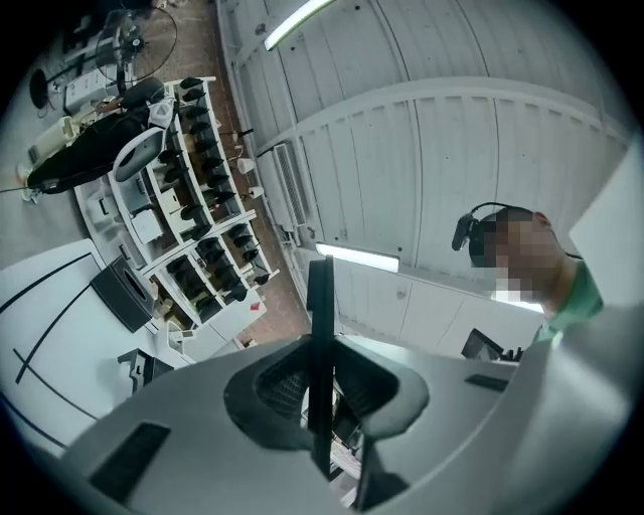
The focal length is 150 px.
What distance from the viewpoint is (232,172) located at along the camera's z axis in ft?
7.230

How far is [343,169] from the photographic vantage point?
1821 mm

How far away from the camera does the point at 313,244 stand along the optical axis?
306.9cm

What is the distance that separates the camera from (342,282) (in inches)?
121.24

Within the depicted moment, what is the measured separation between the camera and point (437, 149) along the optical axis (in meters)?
1.041

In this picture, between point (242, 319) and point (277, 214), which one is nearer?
point (242, 319)

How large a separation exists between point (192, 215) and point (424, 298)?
3.224 metres

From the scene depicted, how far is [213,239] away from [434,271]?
281.1 centimetres

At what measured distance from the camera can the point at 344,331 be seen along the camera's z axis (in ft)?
12.362

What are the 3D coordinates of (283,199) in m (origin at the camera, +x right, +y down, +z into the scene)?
(-0.622, -0.982, 2.415)

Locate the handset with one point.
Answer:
(319, 302)

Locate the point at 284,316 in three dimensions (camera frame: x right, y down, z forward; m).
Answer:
(-0.935, 1.517, 3.736)

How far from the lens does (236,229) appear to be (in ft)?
5.993

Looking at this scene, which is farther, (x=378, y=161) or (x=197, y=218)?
(x=197, y=218)

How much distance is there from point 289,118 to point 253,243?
6.696 feet

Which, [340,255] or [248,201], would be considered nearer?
[340,255]

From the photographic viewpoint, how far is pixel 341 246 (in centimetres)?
204.5

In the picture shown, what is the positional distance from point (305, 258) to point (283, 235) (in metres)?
0.785
